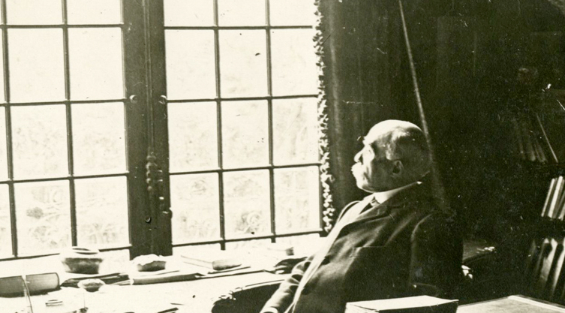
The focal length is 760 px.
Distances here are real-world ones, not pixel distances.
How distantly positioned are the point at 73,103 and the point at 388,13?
1699mm

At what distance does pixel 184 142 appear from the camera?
3911mm

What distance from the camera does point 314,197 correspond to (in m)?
4.24

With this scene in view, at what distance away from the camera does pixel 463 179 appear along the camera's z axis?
428 cm

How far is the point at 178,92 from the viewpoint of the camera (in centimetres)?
388

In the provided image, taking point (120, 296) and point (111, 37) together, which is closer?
point (120, 296)

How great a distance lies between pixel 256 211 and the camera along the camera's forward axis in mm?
4123

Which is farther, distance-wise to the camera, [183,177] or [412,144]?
[183,177]

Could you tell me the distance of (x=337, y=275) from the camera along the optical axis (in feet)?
9.54

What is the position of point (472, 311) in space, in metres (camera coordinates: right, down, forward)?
(0.64, 0.52, 2.57)

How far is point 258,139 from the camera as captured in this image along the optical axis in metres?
4.09

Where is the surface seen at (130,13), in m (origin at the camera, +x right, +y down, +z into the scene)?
(-0.73, -0.69, 3.70)

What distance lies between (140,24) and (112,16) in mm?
137

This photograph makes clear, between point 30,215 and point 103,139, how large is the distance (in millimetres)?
498

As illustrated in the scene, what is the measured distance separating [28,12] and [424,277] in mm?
2243

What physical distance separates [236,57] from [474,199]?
1.57 meters

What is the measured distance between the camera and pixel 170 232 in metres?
3.85

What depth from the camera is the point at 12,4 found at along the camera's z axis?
359 centimetres

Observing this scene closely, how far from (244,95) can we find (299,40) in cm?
44

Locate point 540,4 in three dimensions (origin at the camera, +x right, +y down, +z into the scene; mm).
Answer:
(1441, -850, 4211)

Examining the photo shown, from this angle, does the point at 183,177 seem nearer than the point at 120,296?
No
